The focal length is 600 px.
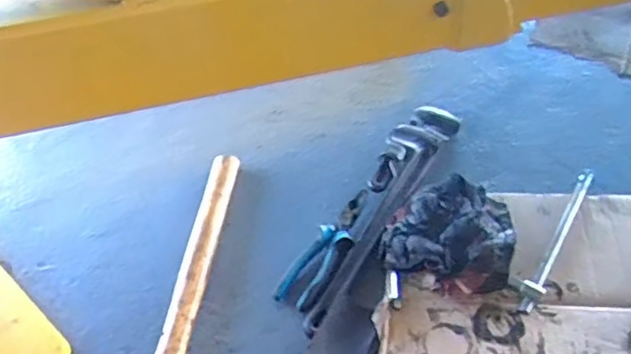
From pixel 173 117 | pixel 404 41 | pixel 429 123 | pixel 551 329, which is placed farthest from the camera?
pixel 173 117

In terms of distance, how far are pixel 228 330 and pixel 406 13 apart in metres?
0.45

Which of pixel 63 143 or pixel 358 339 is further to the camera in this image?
pixel 63 143

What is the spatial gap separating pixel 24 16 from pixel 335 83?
24.36 inches

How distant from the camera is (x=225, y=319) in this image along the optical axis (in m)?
0.77

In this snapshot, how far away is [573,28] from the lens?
1094 millimetres

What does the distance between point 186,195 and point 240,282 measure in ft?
0.59

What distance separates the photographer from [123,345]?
2.491 feet

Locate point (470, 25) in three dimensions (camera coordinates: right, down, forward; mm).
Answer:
(138, -135, 529)

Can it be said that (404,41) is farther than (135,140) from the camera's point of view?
No

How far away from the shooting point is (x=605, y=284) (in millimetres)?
730

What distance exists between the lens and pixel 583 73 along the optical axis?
102.1 cm

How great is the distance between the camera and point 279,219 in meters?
0.86

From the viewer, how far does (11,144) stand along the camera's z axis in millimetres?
1021

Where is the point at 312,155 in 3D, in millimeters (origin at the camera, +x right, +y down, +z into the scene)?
(-4, -34, 937)

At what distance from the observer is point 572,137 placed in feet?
2.99

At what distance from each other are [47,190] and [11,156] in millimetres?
113

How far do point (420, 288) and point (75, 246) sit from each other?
0.48m

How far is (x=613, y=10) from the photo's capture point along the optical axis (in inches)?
43.20

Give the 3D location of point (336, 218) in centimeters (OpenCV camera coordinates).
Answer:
(3.0, 5.7, 83.0)

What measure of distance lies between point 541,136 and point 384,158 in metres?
0.25

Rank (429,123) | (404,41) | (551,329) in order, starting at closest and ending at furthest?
1. (404,41)
2. (551,329)
3. (429,123)

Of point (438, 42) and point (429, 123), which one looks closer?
point (438, 42)
